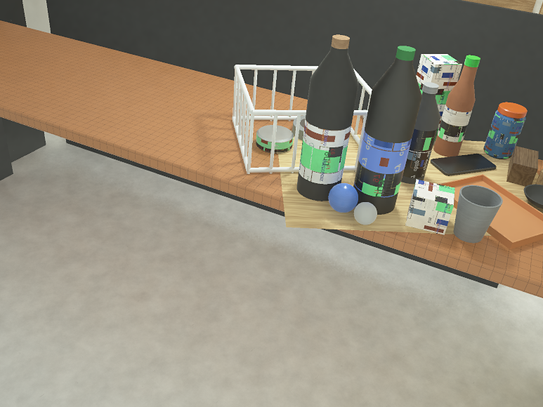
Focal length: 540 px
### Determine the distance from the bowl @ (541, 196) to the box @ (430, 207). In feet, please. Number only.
1.1

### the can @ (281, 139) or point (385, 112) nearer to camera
point (385, 112)

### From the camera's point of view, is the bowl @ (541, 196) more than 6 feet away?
no

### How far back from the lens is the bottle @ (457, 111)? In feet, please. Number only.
4.0

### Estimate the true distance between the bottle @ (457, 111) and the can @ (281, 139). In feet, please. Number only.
1.3

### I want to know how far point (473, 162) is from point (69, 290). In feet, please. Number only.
4.2

